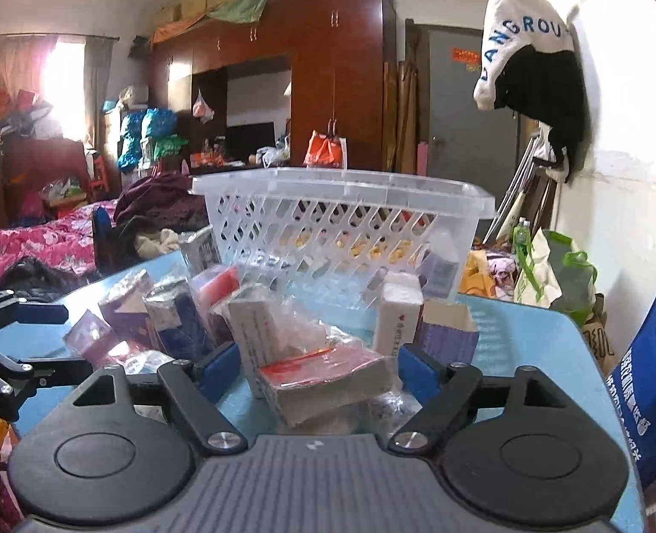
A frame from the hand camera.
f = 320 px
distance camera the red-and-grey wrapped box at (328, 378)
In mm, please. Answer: approximately 122 mm
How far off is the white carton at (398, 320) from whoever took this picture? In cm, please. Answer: approximately 18 cm
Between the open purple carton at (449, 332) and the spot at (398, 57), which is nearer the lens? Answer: the open purple carton at (449, 332)
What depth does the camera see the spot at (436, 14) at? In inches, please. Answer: approximately 83 in
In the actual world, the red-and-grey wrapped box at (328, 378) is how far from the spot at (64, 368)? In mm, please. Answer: approximately 164 mm
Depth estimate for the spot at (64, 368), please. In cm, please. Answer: approximately 14 cm
